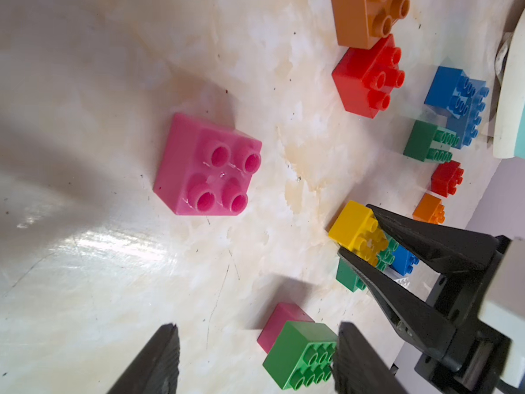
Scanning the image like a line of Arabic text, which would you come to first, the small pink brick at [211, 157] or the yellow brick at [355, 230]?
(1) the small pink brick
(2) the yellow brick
2
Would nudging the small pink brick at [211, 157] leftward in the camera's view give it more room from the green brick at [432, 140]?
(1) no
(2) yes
2
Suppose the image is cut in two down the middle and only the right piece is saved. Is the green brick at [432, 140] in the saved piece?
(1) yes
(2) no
1
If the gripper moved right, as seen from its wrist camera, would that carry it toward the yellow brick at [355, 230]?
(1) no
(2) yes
2
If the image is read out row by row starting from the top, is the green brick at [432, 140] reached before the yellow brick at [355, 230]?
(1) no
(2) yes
2
